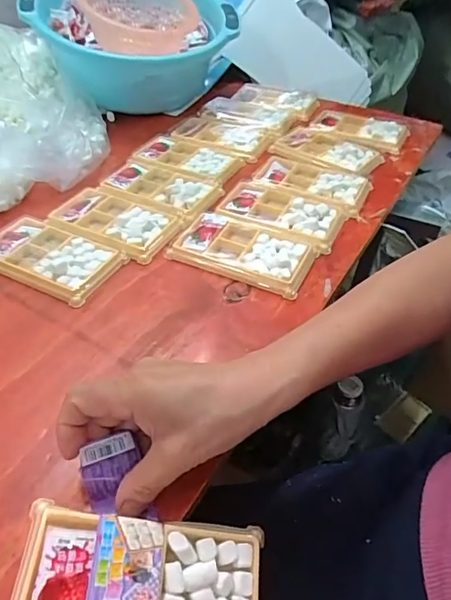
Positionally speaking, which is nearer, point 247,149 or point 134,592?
point 134,592

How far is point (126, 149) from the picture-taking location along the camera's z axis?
0.611 metres

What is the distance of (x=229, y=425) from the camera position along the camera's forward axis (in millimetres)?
265

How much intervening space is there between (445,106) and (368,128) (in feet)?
2.324

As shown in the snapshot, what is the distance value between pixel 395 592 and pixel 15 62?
79.8cm

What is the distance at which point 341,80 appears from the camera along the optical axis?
0.950 metres

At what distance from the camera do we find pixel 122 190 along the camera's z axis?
530mm

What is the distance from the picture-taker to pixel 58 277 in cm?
41.6

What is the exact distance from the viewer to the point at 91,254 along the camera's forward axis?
17.38 inches

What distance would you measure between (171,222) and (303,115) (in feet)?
1.100

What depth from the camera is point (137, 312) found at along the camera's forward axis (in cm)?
40.3

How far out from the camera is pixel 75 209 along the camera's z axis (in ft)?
1.645

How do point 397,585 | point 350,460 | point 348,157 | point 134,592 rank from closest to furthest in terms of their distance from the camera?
point 134,592
point 397,585
point 350,460
point 348,157

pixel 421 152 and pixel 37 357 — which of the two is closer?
pixel 37 357

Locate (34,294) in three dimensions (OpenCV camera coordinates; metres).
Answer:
(-0.177, -0.005, 0.418)

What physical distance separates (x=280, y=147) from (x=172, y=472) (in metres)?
0.478

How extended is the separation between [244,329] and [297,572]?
186mm

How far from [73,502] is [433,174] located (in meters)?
1.128

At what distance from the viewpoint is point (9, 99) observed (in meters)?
0.601

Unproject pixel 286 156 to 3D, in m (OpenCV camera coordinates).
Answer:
(0.080, -0.189, 0.598)

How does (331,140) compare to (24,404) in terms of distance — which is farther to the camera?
(331,140)

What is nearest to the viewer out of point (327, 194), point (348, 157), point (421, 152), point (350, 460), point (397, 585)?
point (397, 585)

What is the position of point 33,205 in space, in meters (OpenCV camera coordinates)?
(-0.226, -0.111, 0.530)
